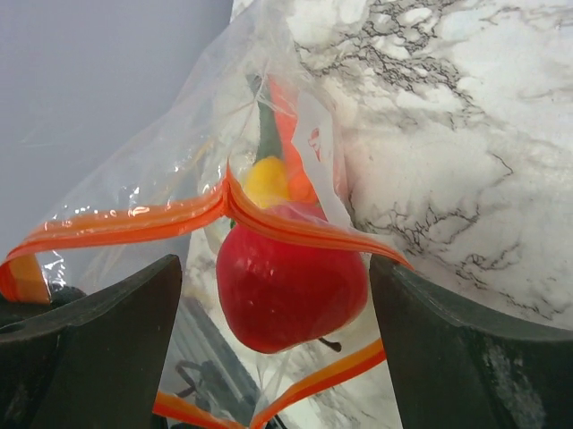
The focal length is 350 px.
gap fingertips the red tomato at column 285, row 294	1.4 cm
